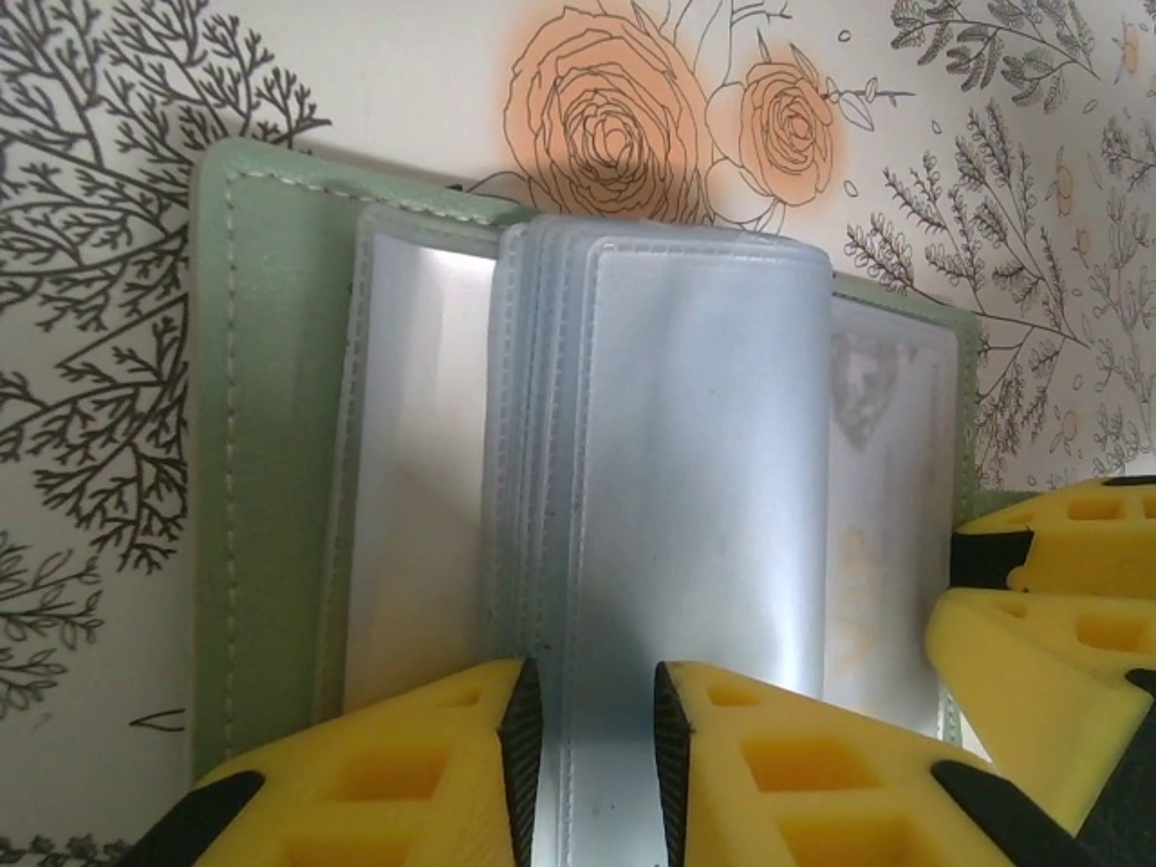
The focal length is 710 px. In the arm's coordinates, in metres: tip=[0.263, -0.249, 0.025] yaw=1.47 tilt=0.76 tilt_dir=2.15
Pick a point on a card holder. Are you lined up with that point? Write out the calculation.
Card holder: pixel (271, 452)
Going straight down, the gripper lands at: (596, 691)
Error right in the image: about -0.038 m
Error up in the image: about 0.033 m
Image right, in the arm's axes = (cos(yaw), sin(yaw)) = (cos(1.47), sin(1.47)) = (0.101, 0.995)
Image up, in the arm's axes = (-sin(yaw), cos(yaw)) = (-0.995, 0.101)
Move = error right * image right + error up * image up = -0.038 * (0.101, 0.995) + 0.033 * (-0.995, 0.101) = (-0.037, -0.034) m
Goal = tip + move = (0.263, -0.249) + (-0.037, -0.034) = (0.226, -0.283) m
Distance to move = sqrt((-0.037)^2 + (-0.034)^2) = 0.050 m
Lined up (within 0.02 m)? 0.050 >= 0.02, so no
